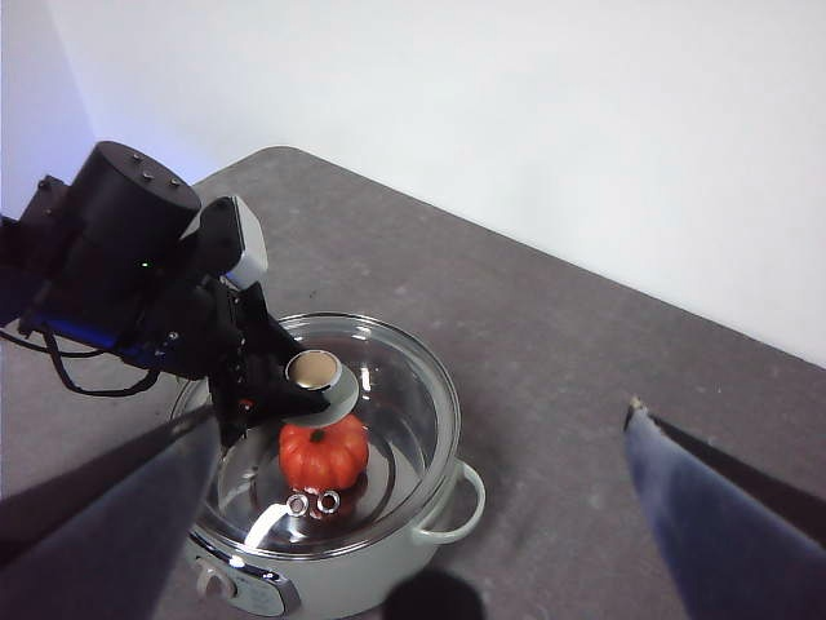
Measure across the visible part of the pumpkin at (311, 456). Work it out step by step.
Real span: about 7.6 cm
Edge pixels: (279, 463), (366, 447)
Span in the image = sqrt((366 - 279)^2 + (463 - 447)^2) = 88 px
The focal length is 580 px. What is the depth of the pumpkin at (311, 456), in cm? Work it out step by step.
Distance = focal length * real span / span in the image = 580 * 7.6 / 88 = 50.1 cm
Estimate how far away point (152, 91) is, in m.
1.202
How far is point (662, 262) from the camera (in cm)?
78.5
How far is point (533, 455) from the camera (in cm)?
62.4
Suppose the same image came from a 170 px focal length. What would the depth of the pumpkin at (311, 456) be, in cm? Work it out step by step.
Distance = focal length * real span / span in the image = 170 * 7.6 / 88 = 14.7 cm
